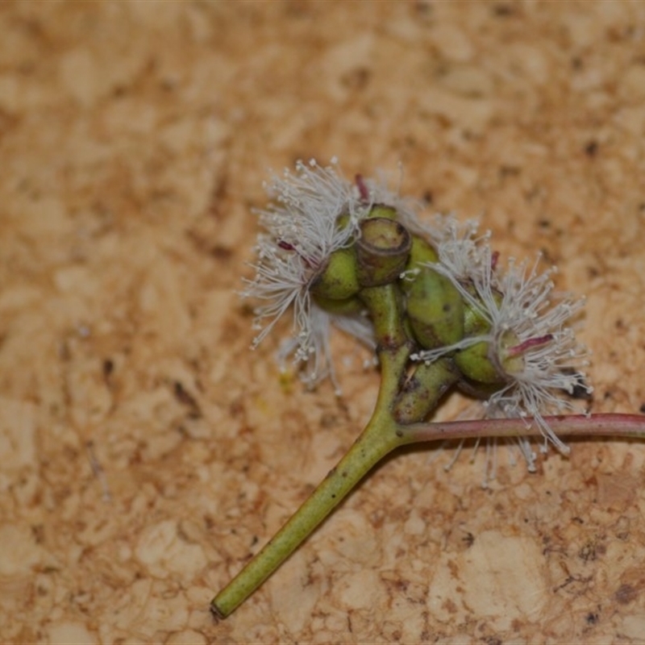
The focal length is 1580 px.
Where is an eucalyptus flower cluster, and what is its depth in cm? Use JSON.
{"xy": [408, 331], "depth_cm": 10.1}
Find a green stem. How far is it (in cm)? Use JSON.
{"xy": [346, 468], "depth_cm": 9.9}
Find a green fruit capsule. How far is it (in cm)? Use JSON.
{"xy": [434, 309], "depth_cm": 9.8}
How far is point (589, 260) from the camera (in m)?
0.110
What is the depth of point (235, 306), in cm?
11.4
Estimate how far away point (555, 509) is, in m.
0.102
